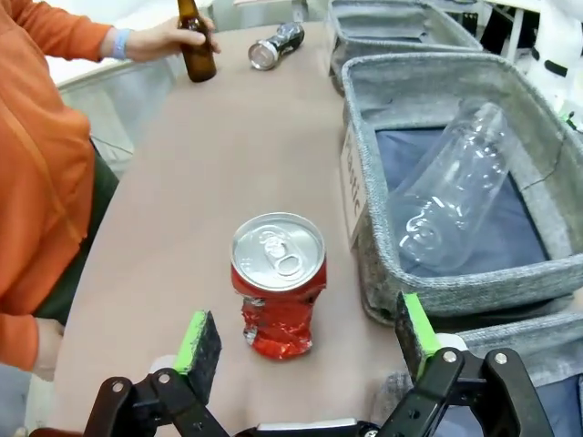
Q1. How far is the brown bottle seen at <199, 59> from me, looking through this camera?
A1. Around 51.8 cm

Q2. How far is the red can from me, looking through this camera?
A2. Around 17.5 cm

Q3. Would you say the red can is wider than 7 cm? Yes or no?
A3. No

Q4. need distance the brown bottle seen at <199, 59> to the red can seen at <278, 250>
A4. Around 48.3 cm

